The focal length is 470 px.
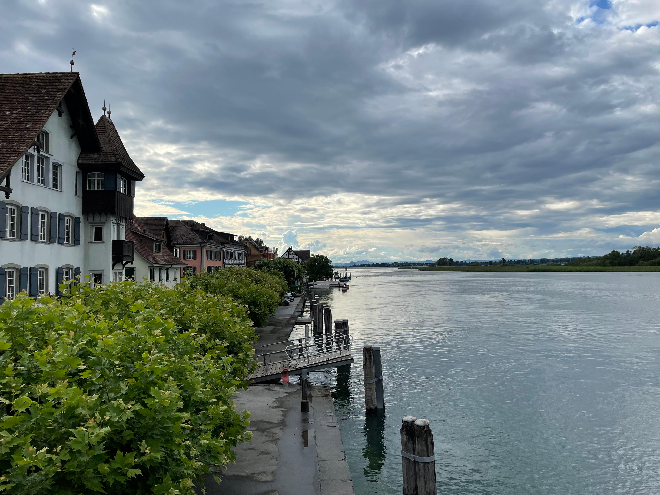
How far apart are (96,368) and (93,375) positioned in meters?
0.20

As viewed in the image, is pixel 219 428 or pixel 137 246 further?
pixel 137 246

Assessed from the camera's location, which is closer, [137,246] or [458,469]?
[458,469]

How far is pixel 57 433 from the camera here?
5.27m

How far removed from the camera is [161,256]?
49855 mm

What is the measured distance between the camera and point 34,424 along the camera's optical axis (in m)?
5.34

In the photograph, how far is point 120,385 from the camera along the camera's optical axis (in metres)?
6.14

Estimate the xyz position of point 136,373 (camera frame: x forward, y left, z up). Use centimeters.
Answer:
(671, 276, -180)

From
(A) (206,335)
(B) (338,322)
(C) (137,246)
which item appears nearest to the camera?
(A) (206,335)

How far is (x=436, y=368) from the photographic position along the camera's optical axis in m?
32.2

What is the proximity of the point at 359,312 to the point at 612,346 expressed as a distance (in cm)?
3755

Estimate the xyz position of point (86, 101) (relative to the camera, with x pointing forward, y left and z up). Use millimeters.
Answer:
(28004, 14561, 8725)

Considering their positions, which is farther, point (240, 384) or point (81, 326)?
point (240, 384)

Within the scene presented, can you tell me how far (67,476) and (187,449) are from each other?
2090 millimetres

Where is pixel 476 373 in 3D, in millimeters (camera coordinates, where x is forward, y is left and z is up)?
(30504, -9592, -8248)

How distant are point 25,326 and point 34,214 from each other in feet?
65.4

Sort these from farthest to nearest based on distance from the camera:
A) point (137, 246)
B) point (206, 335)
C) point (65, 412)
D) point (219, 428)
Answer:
point (137, 246), point (206, 335), point (219, 428), point (65, 412)

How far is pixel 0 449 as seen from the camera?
500 cm

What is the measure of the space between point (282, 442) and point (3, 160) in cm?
1775

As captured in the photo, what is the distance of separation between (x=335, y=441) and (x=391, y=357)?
66.6 ft

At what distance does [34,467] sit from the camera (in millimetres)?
5273

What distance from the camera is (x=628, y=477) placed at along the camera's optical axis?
1639 cm

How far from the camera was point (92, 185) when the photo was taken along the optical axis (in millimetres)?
30429
